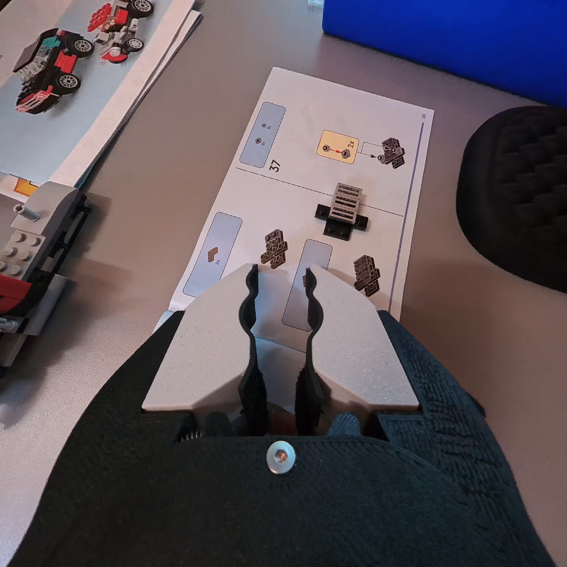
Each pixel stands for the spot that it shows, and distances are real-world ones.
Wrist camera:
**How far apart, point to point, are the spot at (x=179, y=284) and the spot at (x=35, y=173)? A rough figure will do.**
0.11 m

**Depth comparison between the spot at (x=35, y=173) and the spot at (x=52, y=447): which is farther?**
the spot at (x=35, y=173)

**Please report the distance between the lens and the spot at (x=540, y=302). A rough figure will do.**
0.15 m

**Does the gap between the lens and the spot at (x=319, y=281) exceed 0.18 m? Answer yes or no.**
no

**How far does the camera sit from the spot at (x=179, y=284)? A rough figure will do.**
0.14 m

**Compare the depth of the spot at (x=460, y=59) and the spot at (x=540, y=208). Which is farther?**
the spot at (x=460, y=59)

